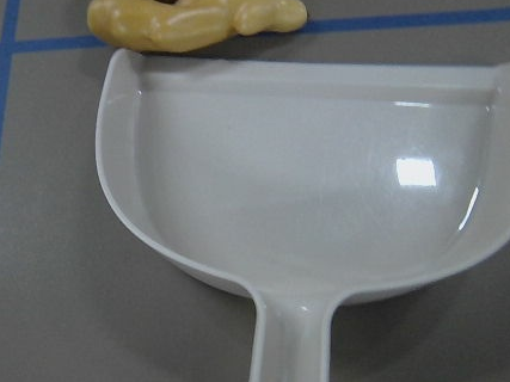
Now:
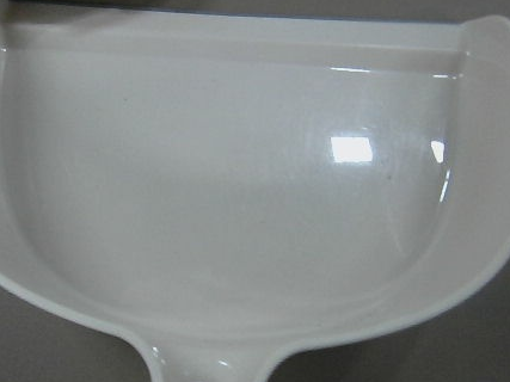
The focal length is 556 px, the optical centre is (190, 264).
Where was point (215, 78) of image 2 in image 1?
[297, 110]
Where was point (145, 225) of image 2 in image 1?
[243, 219]
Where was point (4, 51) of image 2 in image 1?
[139, 93]
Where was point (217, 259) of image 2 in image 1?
[298, 245]
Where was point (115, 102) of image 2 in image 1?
[220, 129]
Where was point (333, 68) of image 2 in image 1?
[390, 102]
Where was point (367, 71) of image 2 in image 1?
[416, 103]
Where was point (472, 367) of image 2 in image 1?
[498, 329]
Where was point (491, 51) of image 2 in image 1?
out of view
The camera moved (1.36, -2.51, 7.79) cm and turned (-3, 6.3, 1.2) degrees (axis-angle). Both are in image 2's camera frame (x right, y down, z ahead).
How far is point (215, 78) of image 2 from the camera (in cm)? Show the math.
Match in image 1: (297, 110)
Lens distortion: small
Corrected for the turn = (297, 110) rotated by (3, -6.3, -1.2) degrees = (232, 79)
Disparity in x = 232 − 215 = 17 px
Pixels from centre = 232 − 190 = 42 px
Depth = (focal length × move right − pixels from centre × move ahead) ÷ disparity = (556 × 1.36 − 42 × 7.79) ÷ 17 = (756.16 − 327.18) ÷ 17 = 428.98 ÷ 17 = 25.2 cm
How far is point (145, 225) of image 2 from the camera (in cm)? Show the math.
Match in image 1: (243, 219)
Lens distortion: small
Corrected for the turn = (243, 219) rotated by (3, -6.3, -1.2) degrees = (181, 189)
Disparity in x = 181 − 145 = 36 px
Pixels from centre = 181 − 190 = -9 px
Depth = (focal length × move right − pixels from centre × move ahead) ÷ disparity = (556 × 1.36 − (-9) × 7.79) ÷ 36 = (756.16 − (-70.11)) ÷ 36 = 826.27 ÷ 36 = 23.0 cm
